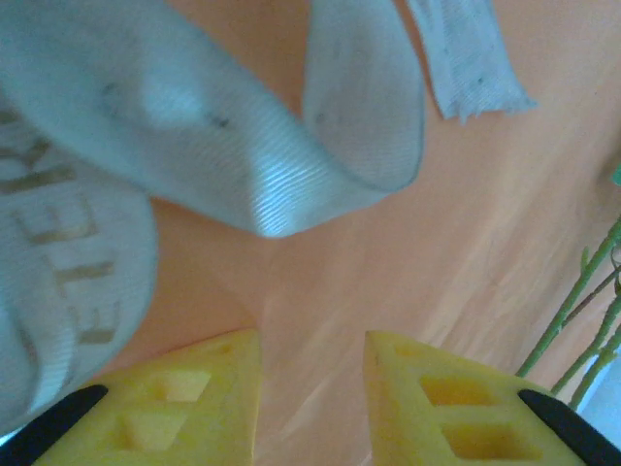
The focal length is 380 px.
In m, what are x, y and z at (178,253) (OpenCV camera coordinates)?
(-0.024, 0.004, 0.069)

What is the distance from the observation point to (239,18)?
6.0cm

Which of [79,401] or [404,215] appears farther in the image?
[404,215]

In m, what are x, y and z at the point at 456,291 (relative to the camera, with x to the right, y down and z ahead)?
(0.058, 0.024, 0.149)

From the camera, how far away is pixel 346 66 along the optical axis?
76 millimetres

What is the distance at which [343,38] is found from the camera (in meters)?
0.074

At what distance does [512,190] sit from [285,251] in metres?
0.105

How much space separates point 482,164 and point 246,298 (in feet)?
0.293

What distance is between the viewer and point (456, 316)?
0.522 ft

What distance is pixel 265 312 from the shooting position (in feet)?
0.295

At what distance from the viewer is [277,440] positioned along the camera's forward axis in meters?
0.111

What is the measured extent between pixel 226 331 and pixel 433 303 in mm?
85

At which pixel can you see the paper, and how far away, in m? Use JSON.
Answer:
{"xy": [374, 126], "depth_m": 0.086}

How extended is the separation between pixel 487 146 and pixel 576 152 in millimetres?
82

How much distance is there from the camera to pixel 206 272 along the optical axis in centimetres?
7.4

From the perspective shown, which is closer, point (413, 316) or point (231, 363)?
point (231, 363)

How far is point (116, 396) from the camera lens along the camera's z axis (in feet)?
0.202

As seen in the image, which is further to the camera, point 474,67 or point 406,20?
point 474,67
